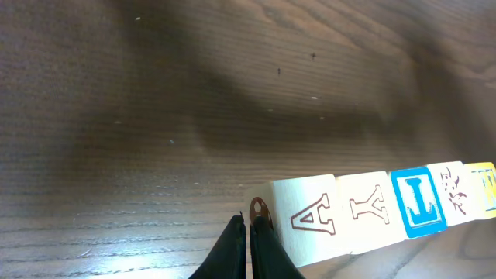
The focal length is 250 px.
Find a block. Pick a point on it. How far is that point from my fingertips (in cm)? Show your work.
Where the fingertips would meet: pixel (247, 229), depth ≈ 9.5 cm
Block: pixel (366, 192), depth ≈ 10.6 cm
Ahead = object depth - fingertip depth = 10.6 - 9.5 = 1.1 cm
Right of the fingertips ≈ 5.0 cm
Down from the fingertips ≈ -1.1 cm
Straight-line distance = sqrt(ahead^2 + right^2 + down^2) = sqrt(1.1^2 + 5.0^2 + (-1.1)^2) = 5.2 cm
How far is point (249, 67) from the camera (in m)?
0.183
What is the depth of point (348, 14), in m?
0.232
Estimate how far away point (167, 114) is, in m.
0.156
